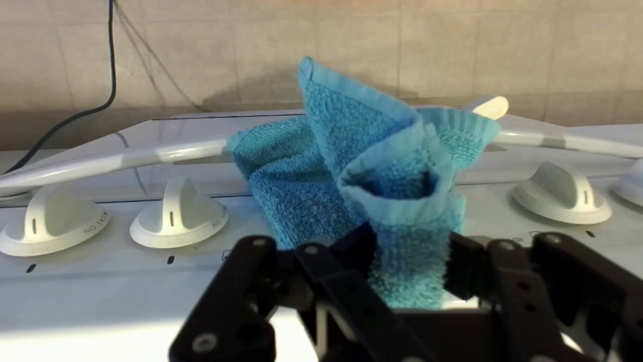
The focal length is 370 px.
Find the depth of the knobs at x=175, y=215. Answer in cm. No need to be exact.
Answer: 21 centimetres
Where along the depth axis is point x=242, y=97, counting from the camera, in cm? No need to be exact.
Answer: 108 centimetres
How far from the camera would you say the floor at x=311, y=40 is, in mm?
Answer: 1037 millimetres
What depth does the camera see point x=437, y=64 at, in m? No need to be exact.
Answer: 1.06 metres
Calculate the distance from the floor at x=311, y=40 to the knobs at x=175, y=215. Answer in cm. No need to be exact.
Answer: 93 centimetres
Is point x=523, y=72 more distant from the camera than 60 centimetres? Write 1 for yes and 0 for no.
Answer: 1
